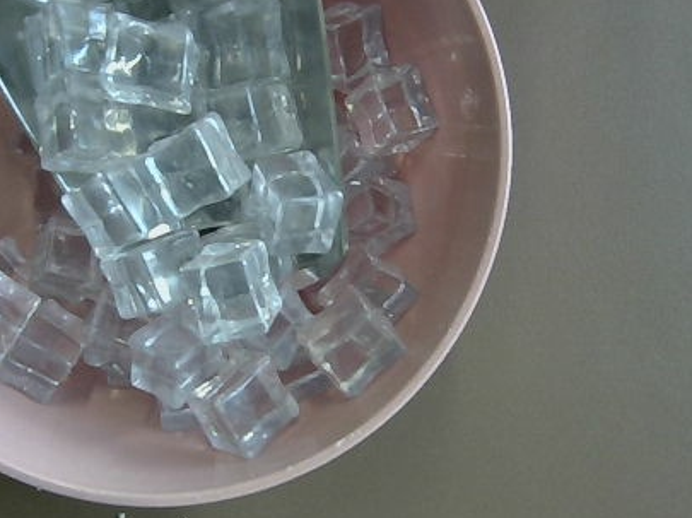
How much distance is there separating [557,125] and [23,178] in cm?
21.3

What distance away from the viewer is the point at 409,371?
230mm

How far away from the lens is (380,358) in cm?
24.4

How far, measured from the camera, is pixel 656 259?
33.1cm

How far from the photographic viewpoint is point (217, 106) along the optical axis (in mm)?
230

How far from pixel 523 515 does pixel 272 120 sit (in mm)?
193

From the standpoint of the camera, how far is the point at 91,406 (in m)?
0.27

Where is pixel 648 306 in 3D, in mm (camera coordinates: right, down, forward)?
(121, 19, 330)

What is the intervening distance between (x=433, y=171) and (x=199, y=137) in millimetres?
88

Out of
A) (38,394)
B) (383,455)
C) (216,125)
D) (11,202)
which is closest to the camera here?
(216,125)

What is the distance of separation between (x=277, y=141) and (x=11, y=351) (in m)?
0.11

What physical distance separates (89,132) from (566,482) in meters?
0.23

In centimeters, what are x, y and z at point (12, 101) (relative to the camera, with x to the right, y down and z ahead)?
(-9.9, -4.7, 22.8)

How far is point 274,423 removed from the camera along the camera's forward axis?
0.790 feet

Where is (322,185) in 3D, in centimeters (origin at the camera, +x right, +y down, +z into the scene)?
(-0.7, -2.1, 22.9)

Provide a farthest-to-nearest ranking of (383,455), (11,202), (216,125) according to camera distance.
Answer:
(383,455) > (11,202) > (216,125)

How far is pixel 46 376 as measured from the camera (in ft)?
0.83

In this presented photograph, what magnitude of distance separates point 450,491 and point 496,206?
0.14m

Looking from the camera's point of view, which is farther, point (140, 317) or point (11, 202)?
point (11, 202)

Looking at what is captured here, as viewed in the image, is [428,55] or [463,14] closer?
[463,14]

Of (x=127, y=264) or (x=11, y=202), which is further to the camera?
(x=11, y=202)

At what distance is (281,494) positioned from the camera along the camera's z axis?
315 mm

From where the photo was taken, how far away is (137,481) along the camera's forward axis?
8.88 inches
